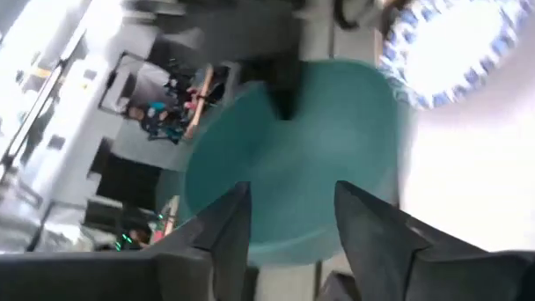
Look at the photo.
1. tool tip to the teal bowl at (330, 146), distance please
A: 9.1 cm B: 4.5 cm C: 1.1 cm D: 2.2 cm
A
